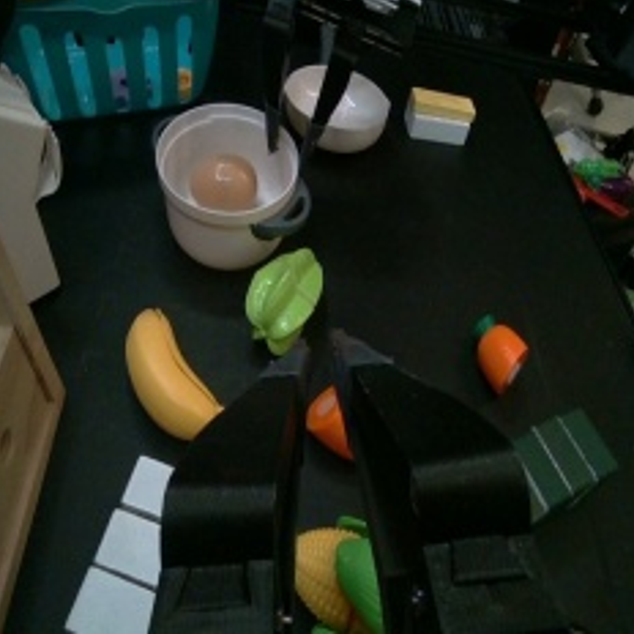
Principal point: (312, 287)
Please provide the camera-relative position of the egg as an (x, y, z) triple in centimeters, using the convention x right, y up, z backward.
(-7.5, 6.5, -35.8)
